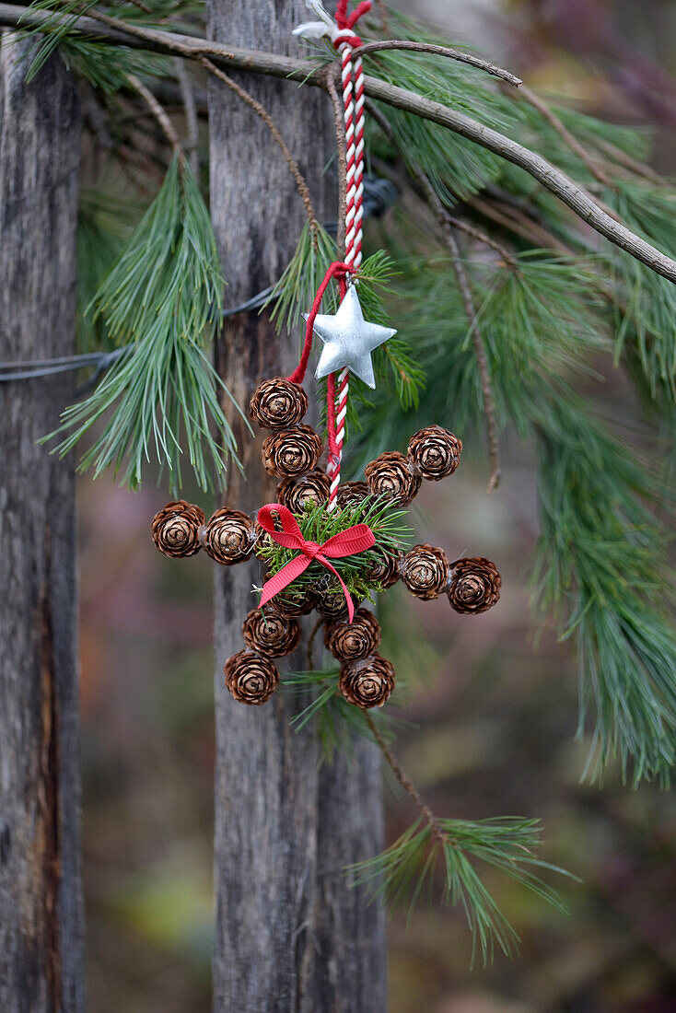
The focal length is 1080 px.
| lens-to-red cord @ (312, 316) distance (centimeters) | 41.5 |
| the red and white twisted cord @ (351, 218) depth value (centimeters) | 42.2 |
| depth at the red ribbon bow @ (309, 550) (centimeters) | 40.6 |
